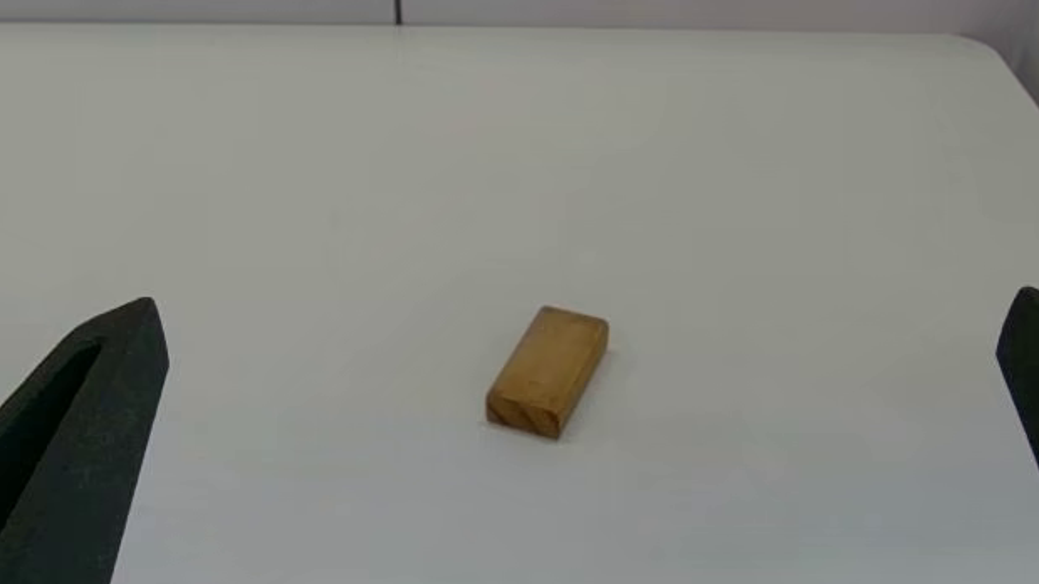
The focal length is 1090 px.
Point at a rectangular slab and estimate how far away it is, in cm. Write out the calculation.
Pixel: (551, 373)
Edge pixels: (511, 353), (586, 390)
Size in pixels = sqrt((586 - 511)^2 + (390 - 353)^2) = 84 px
Actual size: about 3.0 cm
Distance from the camera = focal length * actual size / size in pixels = 1090 * 3.0 / 84 = 38.9 cm
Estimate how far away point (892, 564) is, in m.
0.332
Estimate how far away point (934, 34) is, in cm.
63.8
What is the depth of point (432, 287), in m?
0.448
